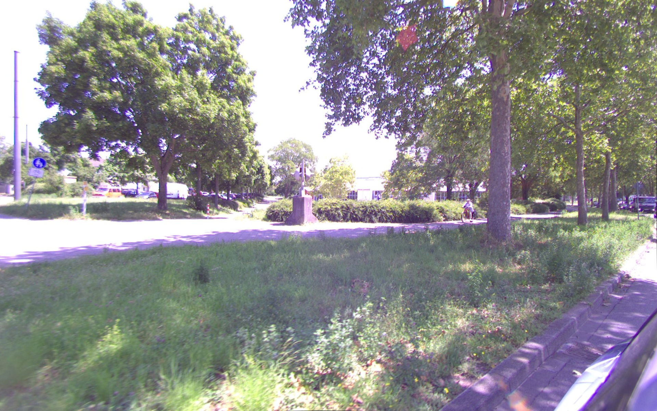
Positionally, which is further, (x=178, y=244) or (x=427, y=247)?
(x=178, y=244)

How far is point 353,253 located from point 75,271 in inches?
227

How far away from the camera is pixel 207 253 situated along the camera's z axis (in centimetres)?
859

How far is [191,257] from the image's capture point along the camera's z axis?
755cm

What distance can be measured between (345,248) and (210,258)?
150 inches

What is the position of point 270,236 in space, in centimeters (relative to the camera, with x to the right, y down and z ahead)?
(-206, 128, 1316)

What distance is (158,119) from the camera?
17702 mm

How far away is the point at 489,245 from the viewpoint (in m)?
8.69

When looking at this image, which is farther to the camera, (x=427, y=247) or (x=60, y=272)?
(x=427, y=247)

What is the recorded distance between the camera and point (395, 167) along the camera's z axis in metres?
35.3

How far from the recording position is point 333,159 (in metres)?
59.1

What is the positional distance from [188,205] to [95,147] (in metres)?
9.47

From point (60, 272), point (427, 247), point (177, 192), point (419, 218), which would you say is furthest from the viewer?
point (177, 192)

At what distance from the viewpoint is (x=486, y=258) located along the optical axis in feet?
24.6

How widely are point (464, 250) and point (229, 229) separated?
31.8ft

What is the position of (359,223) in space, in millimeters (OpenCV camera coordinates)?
(1990, 1151, 18917)

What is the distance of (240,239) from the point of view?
10.8 metres

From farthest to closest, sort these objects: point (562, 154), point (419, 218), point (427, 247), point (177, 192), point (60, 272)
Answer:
point (177, 192)
point (562, 154)
point (419, 218)
point (427, 247)
point (60, 272)

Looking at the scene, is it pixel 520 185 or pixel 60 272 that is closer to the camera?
pixel 60 272

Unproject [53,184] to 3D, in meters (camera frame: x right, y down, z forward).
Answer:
(-33.89, -2.05, 42.54)

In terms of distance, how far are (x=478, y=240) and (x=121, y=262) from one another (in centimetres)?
885

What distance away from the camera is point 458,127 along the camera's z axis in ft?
46.2

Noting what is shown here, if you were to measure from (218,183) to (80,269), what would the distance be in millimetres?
39426
